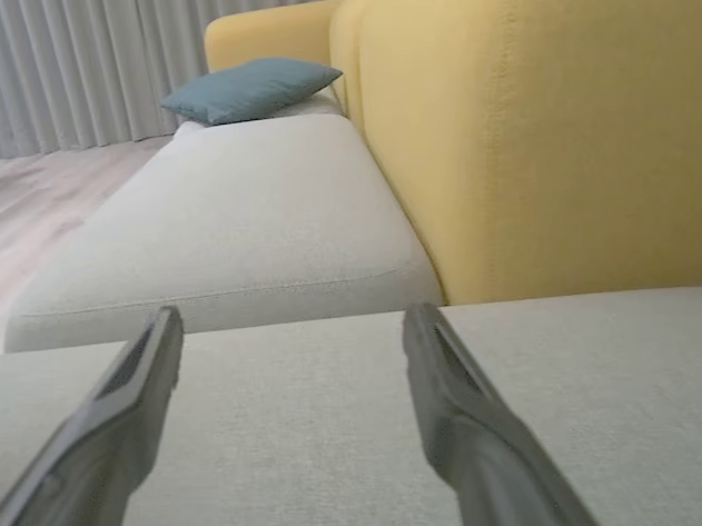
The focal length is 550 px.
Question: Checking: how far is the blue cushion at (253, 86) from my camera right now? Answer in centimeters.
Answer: 169.3 cm

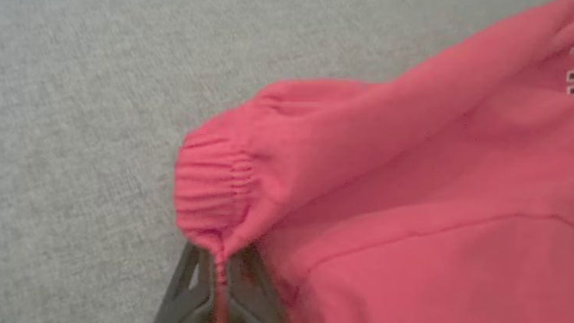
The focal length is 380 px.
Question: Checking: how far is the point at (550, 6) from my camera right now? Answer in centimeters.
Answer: 18.0 cm

